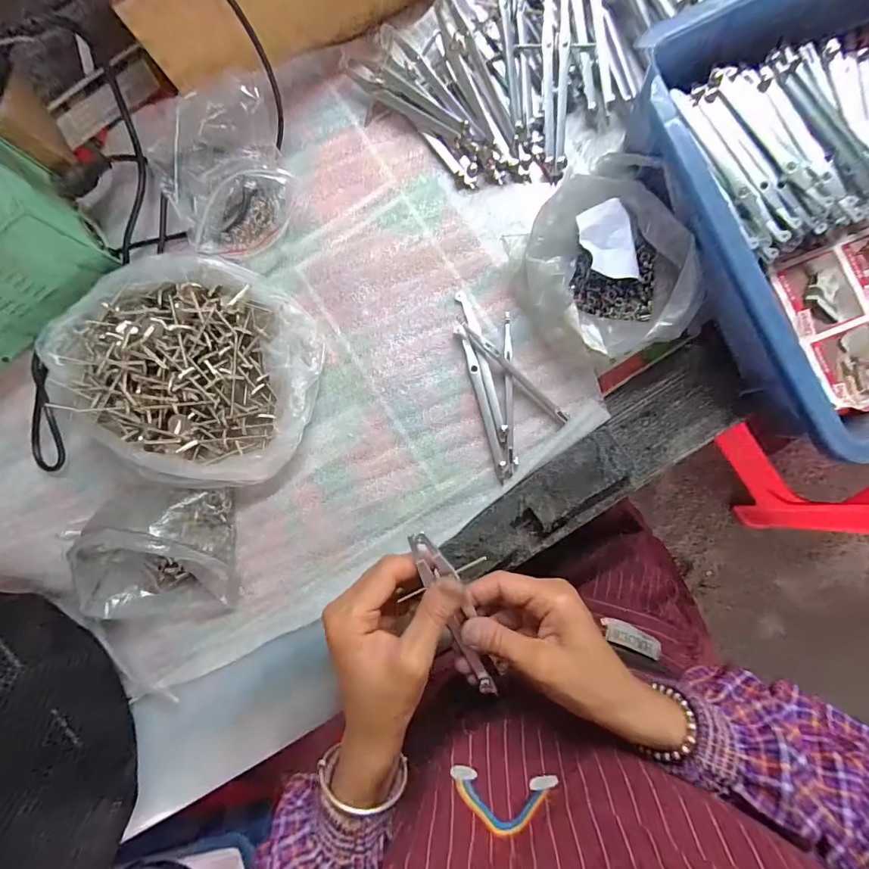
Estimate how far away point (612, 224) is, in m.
0.302
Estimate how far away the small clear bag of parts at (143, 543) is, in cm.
35.0
